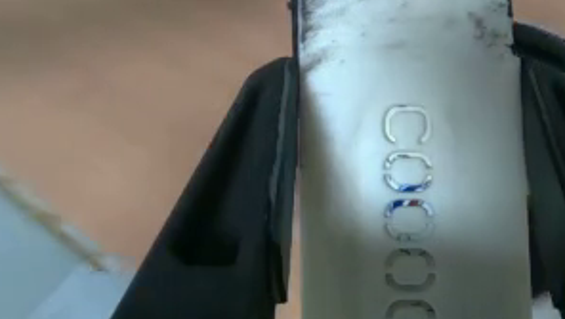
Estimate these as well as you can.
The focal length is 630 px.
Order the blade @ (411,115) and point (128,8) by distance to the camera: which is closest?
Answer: The blade @ (411,115)
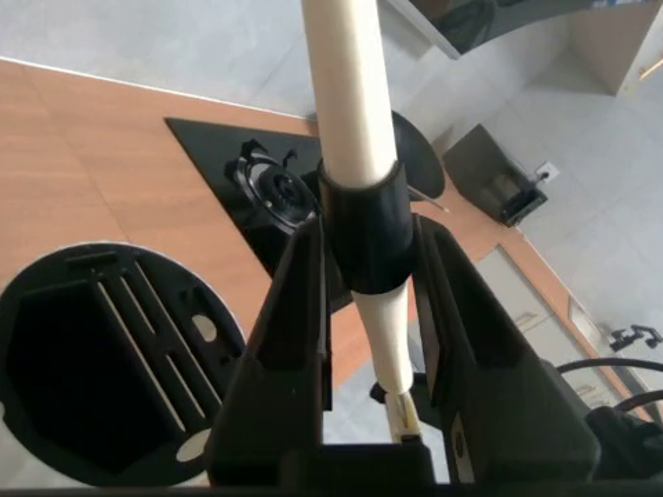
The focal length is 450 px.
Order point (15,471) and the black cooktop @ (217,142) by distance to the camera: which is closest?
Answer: Point (15,471)
